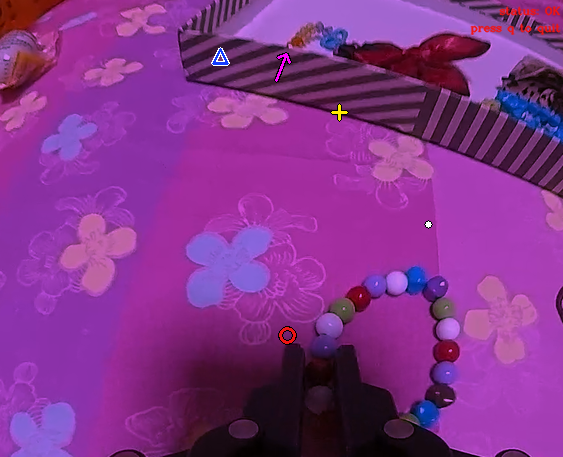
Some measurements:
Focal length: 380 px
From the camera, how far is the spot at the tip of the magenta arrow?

18.9 cm.

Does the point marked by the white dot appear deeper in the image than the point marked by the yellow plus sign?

No.

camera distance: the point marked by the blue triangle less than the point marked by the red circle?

No.

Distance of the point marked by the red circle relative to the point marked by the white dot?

8.5 cm.

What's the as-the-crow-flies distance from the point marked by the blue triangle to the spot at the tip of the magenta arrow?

4.2 cm.

